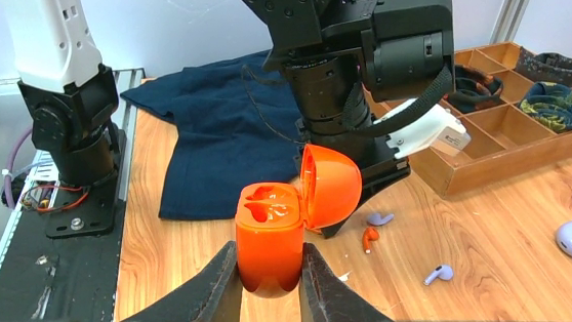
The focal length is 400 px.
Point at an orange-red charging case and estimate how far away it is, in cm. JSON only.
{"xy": [275, 212], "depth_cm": 12.0}
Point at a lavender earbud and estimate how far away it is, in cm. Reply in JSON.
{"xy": [443, 272], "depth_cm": 40.0}
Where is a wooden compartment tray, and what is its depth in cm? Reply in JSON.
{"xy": [541, 147], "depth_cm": 50.4}
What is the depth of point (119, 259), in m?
0.419
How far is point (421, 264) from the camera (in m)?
0.419
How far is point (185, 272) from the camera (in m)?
0.407
